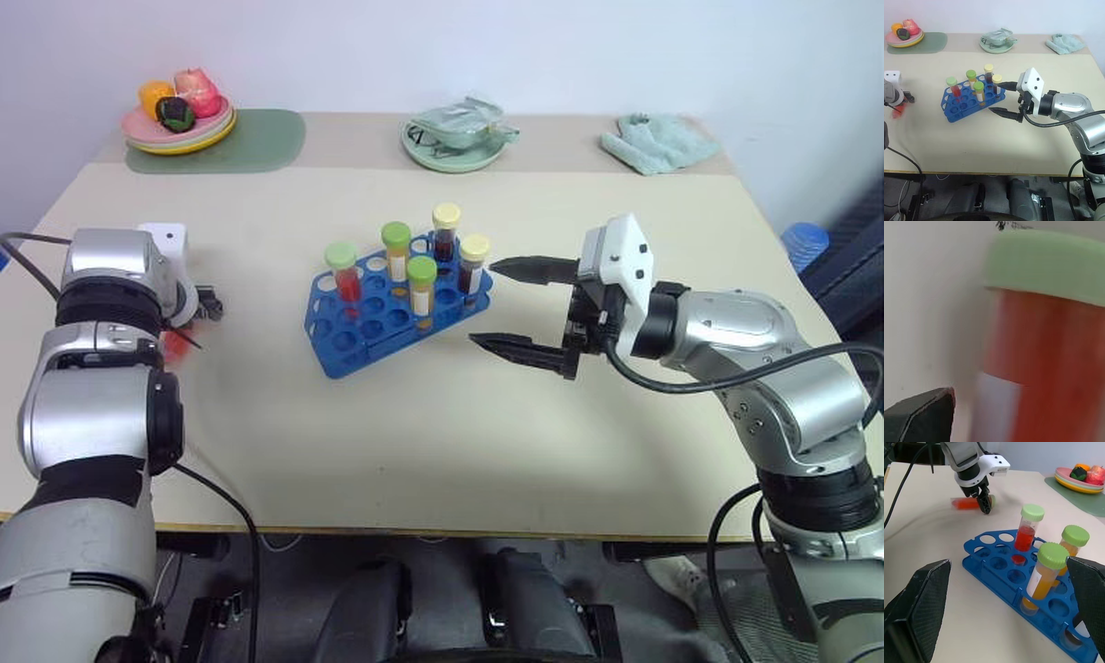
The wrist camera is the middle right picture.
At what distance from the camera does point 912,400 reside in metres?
0.093

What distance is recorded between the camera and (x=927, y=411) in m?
0.088

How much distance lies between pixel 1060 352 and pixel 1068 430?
17mm

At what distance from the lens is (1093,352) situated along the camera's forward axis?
0.279 ft

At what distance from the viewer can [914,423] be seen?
0.265ft

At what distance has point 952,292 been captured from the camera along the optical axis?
0.115 meters

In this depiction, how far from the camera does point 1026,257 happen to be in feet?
0.274

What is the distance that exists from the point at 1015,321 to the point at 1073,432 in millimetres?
26

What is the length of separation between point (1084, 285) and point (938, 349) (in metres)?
0.049

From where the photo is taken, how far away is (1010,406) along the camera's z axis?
8.7 centimetres

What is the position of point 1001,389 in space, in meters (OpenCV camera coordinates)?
(0.001, 0.012, 0.088)

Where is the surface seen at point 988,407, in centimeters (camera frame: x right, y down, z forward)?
(-0.1, 1.6, 9.0)

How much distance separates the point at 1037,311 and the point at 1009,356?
0.036 ft

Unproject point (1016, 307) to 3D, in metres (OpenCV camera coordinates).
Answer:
(0.004, -0.005, 0.086)

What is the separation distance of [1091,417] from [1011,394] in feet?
0.060

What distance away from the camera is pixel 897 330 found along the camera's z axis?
0.121 m

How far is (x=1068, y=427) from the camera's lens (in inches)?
3.39
